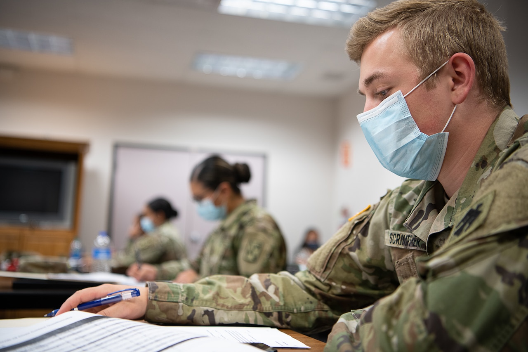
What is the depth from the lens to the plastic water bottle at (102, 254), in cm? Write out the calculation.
Edge pixels: (101, 231), (101, 271)
True size across the view: about 26.9 cm
Size in pixels = 271 - 231 = 40 px
Focal length: about 420 px
Distance from the camera = focal length * true size / size in pixels = 420 * 26.9 / 40 = 282.4 cm
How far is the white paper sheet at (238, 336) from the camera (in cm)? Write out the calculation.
Edge pixels: (167, 327), (308, 346)
True size across the view: about 27.8 cm
Size in pixels = sqrt((308 - 167)^2 + (346 - 327)^2) = 142 px
Distance from the camera = focal length * true size / size in pixels = 420 * 27.8 / 142 = 82.2 cm
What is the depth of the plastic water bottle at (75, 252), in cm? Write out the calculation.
Edge pixels: (77, 237), (77, 271)
True size across the view: about 23.5 cm
Size in pixels = 271 - 237 = 34 px
Distance from the camera = focal length * true size / size in pixels = 420 * 23.5 / 34 = 290.3 cm
